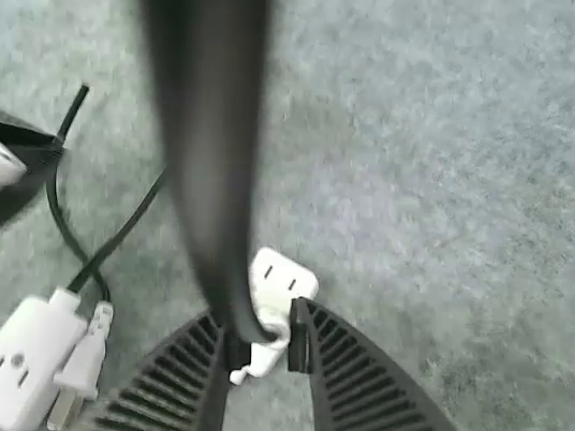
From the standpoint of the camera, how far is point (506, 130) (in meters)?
0.284

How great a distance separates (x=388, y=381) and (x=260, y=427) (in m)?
0.142

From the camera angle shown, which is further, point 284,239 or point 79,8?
point 79,8

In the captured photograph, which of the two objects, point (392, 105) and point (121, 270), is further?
point (392, 105)

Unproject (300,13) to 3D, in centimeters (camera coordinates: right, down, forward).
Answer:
(0.9, -13.0, 31.3)

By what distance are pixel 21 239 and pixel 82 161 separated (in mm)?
51

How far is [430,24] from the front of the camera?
0.315m

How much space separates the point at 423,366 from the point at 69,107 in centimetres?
23.6

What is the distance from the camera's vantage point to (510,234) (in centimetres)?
25.7

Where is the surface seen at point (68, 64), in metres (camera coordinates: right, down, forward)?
(-0.132, -0.091, 0.293)

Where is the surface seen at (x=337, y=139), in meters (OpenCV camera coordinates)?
(0.028, -0.043, 0.277)

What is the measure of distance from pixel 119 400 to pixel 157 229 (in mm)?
171

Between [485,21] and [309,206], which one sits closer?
[309,206]

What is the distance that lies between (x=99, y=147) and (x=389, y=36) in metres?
0.189

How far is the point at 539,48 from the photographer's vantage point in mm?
310

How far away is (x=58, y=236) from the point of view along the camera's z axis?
24.7 centimetres

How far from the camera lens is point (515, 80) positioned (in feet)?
0.979

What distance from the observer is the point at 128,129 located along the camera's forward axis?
27.6 cm

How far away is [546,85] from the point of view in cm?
29.8

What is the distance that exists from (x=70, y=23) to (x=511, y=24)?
282 mm

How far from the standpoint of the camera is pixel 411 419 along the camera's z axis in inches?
3.28
